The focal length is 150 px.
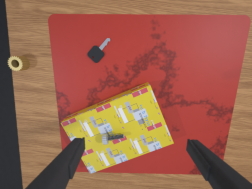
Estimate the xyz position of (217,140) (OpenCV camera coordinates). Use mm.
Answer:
(195, 97, 318)

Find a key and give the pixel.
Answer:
(97,52)

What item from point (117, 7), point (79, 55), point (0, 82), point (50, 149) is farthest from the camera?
point (0, 82)

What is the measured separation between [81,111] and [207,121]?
258 mm

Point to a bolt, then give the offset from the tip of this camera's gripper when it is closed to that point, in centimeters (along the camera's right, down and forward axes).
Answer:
(108, 138), offset (-4.1, 4.0, 15.1)

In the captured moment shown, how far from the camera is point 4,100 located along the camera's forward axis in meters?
0.95

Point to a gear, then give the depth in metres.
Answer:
(15, 63), 0.276 metres

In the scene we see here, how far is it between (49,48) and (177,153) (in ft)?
1.10

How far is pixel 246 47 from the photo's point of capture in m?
0.27

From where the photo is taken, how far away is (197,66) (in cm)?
28.1

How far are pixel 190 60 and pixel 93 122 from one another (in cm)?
21.2

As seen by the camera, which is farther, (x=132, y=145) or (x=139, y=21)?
(x=132, y=145)

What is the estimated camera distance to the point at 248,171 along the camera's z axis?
0.34 meters

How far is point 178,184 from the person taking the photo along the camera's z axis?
349 mm

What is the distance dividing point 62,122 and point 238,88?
343mm

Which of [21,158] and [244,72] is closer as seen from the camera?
[244,72]

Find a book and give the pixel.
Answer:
(117, 119)

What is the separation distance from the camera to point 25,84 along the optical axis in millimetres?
297

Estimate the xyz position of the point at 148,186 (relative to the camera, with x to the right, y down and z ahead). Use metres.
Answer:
(0.052, 0.217, 0.352)

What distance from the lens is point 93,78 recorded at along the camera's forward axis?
29.0cm

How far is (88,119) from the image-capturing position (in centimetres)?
27.7
